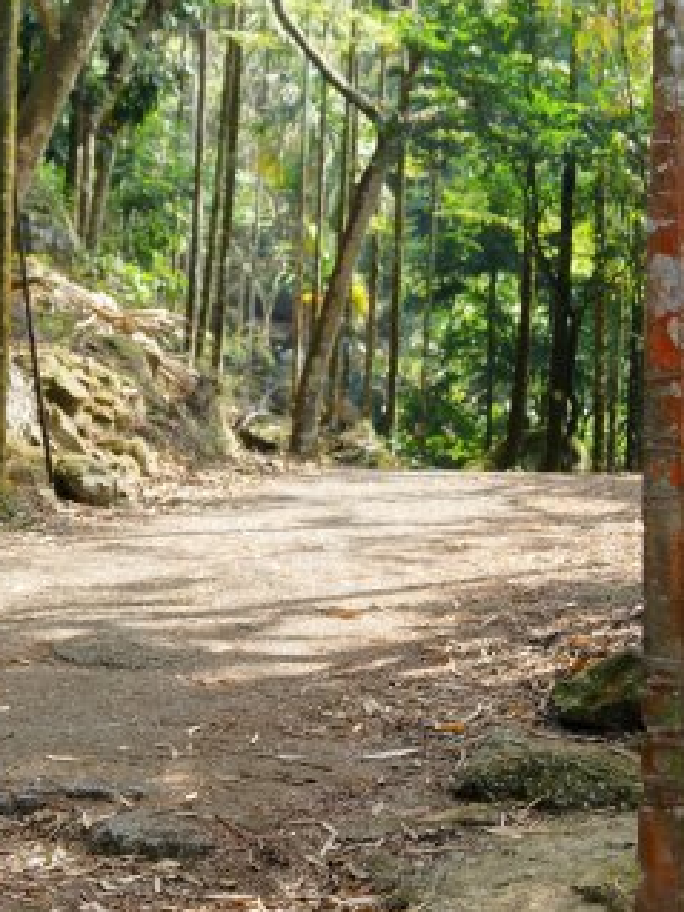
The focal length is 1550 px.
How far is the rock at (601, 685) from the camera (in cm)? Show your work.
Opposite edges: (545, 700), (643, 699)
Actual size ≈ 33.7 cm
Size in the image = sqrt((643 - 545)^2 + (700 - 699)^2) = 98 px
Distance from the camera = focal length * actual size / size in the image = 1550 * 33.7 / 98 = 533.0 cm
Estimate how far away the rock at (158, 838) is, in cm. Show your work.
Opposite edges: (84, 831), (216, 843)
Actual size ≈ 36.7 cm
Size in the image = sqrt((216 - 84)^2 + (843 - 831)^2) = 133 px
Distance from the camera = focal length * actual size / size in the image = 1550 * 36.7 / 133 = 427.7 cm
